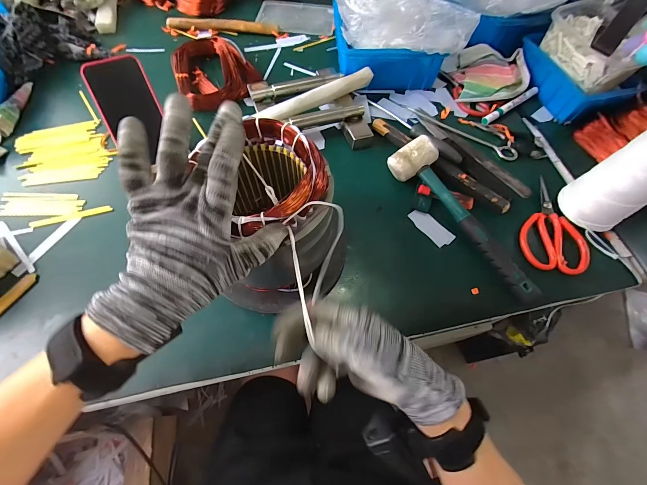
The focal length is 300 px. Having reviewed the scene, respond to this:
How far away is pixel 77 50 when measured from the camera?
2.003 feet

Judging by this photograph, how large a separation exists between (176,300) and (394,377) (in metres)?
0.178

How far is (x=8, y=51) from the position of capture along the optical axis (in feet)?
1.810

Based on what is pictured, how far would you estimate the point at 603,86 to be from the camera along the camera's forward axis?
0.505 m

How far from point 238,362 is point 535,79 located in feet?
2.365

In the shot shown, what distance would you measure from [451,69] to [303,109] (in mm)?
332

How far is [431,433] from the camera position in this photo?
263 millimetres

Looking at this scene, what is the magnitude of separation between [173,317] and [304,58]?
0.626 metres

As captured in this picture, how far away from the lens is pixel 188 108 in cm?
21.6

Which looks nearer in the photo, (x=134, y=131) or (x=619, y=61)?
(x=134, y=131)

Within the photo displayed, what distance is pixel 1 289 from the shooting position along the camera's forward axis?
1.313 feet

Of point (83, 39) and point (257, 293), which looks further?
point (83, 39)

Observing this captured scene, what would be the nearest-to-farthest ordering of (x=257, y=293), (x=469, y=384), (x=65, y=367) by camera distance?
(x=65, y=367), (x=257, y=293), (x=469, y=384)

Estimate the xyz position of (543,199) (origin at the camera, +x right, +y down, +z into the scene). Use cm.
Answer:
(34.7, -6.8, 47.3)

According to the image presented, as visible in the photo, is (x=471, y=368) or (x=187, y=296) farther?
(x=471, y=368)

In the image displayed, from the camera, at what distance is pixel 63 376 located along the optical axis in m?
0.186

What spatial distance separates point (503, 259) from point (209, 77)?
650mm

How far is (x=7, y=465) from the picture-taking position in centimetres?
19.4

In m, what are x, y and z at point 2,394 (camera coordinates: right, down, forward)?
(-0.207, 0.098, 0.193)

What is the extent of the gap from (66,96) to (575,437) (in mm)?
1791

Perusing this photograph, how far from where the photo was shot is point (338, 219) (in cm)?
33.4

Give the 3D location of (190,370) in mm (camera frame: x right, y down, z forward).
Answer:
(-163, 157, 369)

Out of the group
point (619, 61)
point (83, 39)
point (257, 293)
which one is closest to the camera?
point (257, 293)
